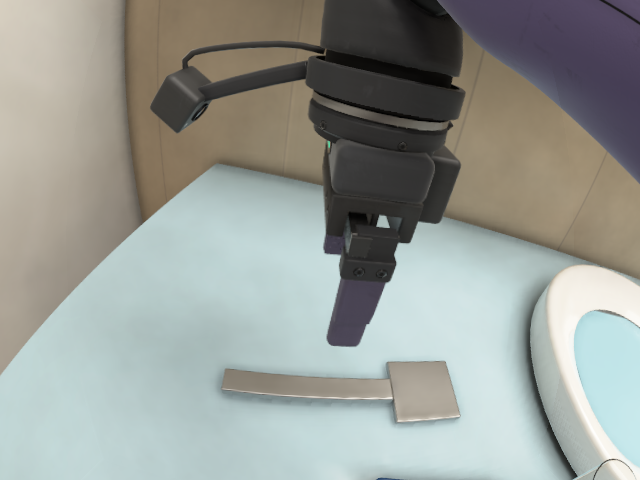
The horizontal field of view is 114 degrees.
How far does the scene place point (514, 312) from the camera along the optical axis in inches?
15.70

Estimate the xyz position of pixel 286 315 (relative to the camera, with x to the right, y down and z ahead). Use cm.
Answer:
(-3.7, 8.4, 35.2)

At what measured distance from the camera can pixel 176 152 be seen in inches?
25.43

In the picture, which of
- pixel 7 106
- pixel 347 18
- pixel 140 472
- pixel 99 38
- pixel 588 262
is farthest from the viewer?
pixel 588 262

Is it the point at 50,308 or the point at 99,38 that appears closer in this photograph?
the point at 99,38

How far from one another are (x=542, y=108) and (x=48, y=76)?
85.6 centimetres

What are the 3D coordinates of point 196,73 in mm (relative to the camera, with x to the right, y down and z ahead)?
(-61, -82, 137)

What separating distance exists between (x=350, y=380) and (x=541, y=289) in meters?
0.383

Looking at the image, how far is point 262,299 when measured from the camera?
365mm

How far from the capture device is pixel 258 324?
0.336m

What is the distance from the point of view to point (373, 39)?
9.4cm

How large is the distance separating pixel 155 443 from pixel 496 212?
2.073 ft

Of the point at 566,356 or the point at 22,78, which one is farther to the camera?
the point at 22,78

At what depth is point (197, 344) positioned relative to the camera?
0.301 m

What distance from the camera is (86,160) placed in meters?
0.536

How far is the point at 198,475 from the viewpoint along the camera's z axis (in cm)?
19.8

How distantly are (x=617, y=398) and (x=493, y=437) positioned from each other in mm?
224

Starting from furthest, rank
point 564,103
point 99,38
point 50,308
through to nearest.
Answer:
point 50,308, point 99,38, point 564,103

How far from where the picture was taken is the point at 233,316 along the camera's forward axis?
0.339 metres

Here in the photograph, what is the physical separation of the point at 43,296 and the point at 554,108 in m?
1.025

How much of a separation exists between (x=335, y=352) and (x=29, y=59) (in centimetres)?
64.3

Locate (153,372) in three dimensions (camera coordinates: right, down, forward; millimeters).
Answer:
(-160, 128, 264)
